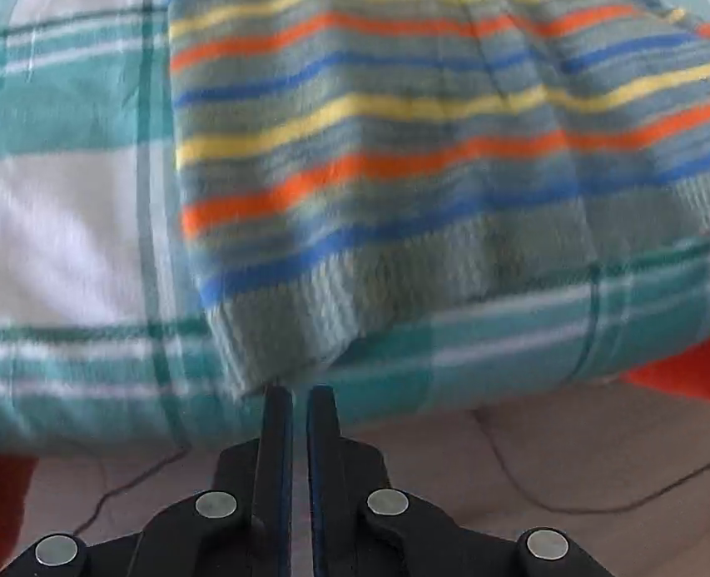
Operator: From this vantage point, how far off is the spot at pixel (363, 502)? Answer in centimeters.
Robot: Around 7.9 centimeters.
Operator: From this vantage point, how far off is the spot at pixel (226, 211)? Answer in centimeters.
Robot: Around 18.4 centimeters.
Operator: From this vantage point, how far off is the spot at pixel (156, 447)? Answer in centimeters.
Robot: Around 19.5 centimeters.
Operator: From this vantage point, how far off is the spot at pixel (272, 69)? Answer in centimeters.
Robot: Around 21.2 centimeters.
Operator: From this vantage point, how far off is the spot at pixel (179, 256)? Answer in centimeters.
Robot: Around 18.0 centimeters.
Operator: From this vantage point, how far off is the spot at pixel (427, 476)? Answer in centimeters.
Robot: Around 64.4 centimeters.
